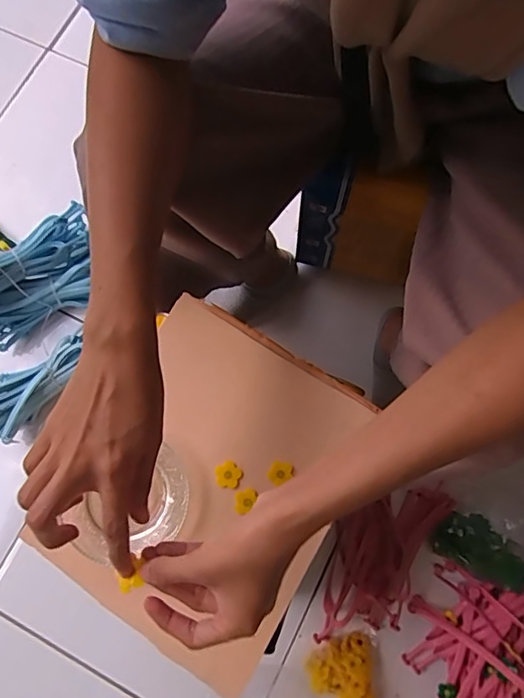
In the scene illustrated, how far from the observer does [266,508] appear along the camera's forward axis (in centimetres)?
30.1

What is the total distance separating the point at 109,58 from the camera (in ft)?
1.042

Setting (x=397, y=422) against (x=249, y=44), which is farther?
(x=249, y=44)

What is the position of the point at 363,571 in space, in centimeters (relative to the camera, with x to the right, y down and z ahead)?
(13.1, 28.6, 64.3)

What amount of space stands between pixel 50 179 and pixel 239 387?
574 mm

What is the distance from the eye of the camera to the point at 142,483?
329 millimetres

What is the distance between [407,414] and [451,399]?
0.090ft

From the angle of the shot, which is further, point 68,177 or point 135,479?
point 68,177

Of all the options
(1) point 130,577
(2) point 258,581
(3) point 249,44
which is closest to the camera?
(2) point 258,581

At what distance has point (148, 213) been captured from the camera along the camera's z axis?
1.074ft

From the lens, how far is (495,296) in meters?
0.350

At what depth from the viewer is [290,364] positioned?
1.583 ft

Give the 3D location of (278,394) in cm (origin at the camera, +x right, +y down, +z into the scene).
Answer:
(1.6, 4.4, 47.8)

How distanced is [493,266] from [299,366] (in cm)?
19.4

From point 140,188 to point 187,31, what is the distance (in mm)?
97

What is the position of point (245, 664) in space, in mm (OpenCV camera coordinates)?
(-14, 266, 420)

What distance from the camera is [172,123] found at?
0.333 meters

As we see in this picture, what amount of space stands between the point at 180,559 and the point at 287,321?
0.459 m

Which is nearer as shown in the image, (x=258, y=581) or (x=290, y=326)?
(x=258, y=581)

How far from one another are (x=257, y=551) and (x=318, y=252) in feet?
1.517

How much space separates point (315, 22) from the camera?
40.4cm

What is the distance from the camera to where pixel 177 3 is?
28.5 cm

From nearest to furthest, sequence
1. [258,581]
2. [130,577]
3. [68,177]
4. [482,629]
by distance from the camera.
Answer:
[258,581], [130,577], [482,629], [68,177]
